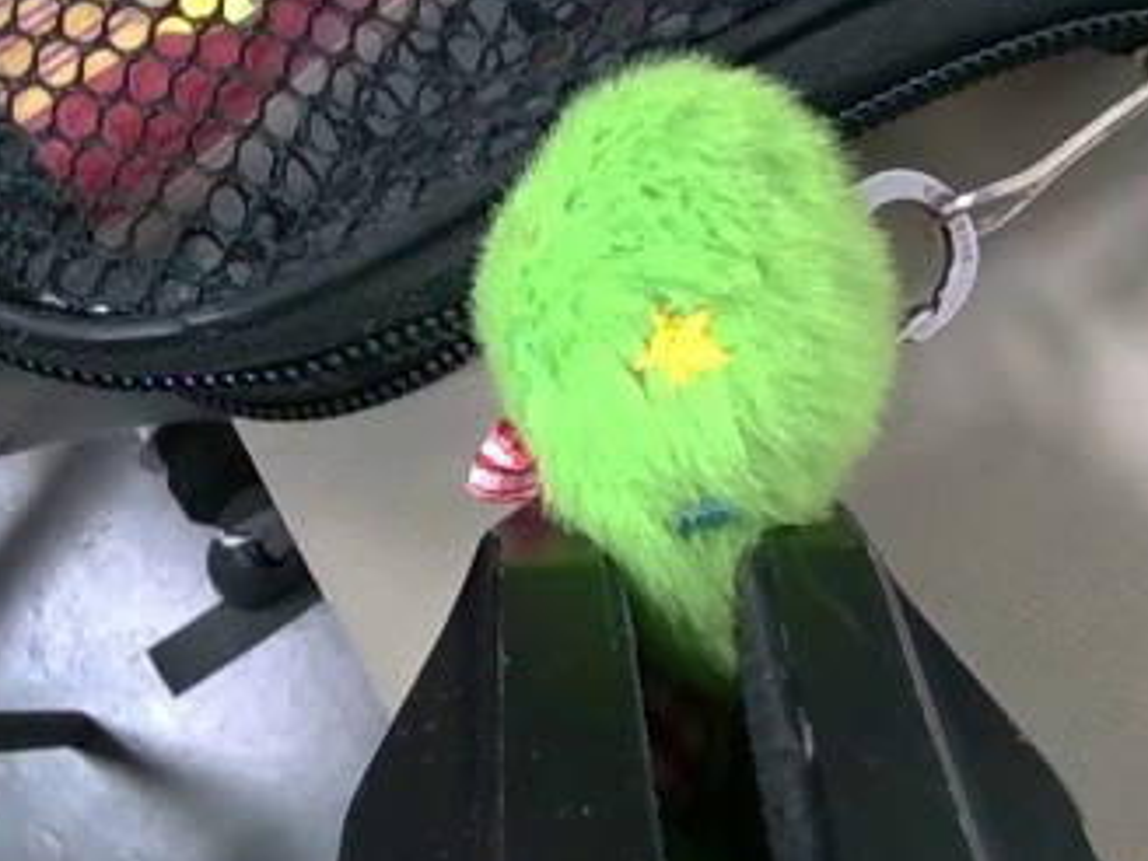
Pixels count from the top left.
true width of the fluffy green ball (cm)	2.7
